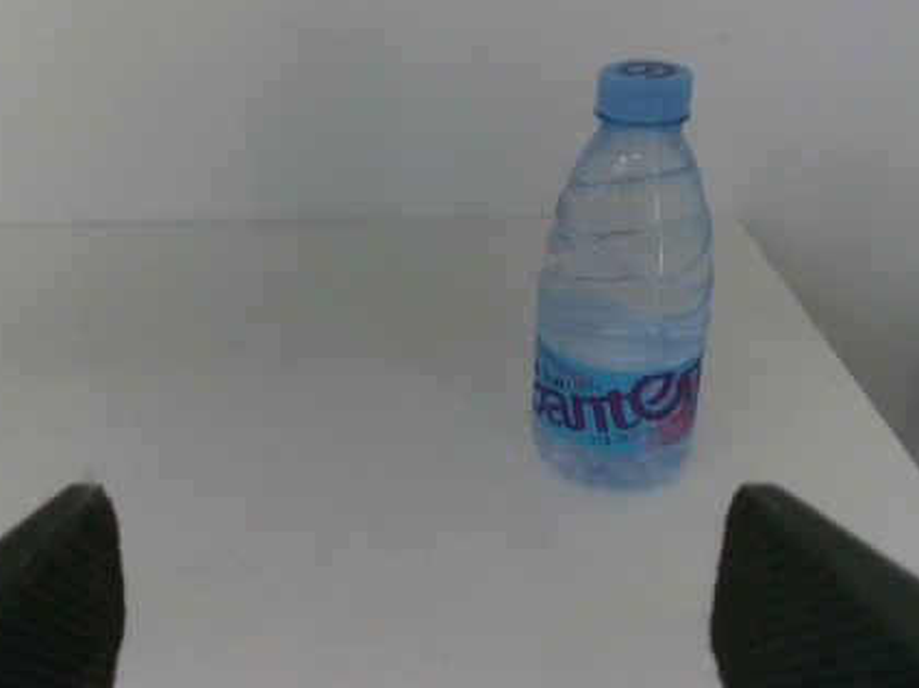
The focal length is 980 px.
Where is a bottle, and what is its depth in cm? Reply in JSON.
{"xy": [631, 268], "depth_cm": 35.9}
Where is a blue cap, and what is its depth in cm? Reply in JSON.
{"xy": [644, 87], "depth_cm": 33.5}
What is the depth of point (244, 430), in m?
0.442
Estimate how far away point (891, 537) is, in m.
0.371
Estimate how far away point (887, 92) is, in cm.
59.6
